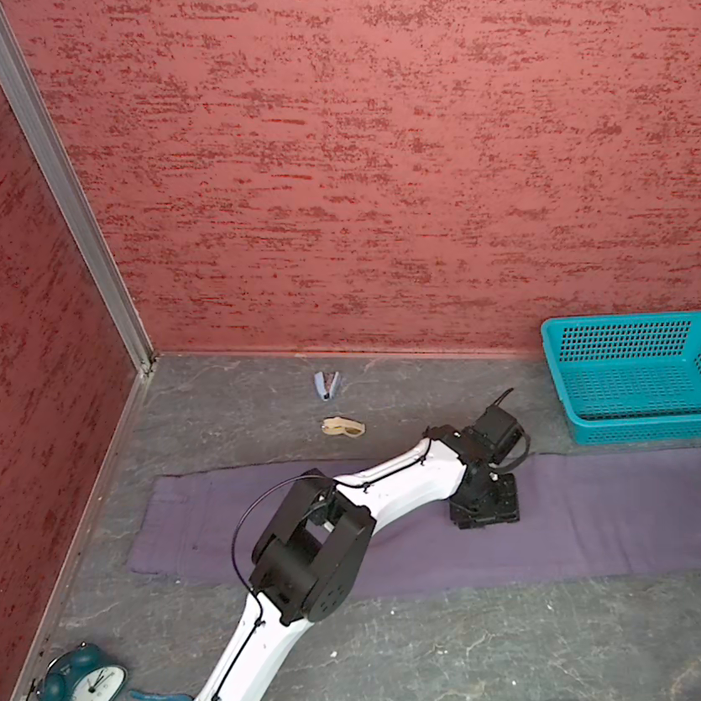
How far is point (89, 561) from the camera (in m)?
0.958
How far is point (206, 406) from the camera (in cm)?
116.1
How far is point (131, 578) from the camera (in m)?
0.928
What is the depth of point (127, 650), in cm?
86.8
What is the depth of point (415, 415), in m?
1.148
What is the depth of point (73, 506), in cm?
102.9
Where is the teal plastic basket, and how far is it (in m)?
(652, 374), 1.214 m
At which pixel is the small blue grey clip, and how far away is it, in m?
(324, 382), 1.171 m
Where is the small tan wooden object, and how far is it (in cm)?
(336, 425), 110.4 cm
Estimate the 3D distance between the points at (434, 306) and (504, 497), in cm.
44.1
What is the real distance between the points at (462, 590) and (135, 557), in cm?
50.1
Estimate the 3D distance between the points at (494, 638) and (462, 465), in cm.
31.2
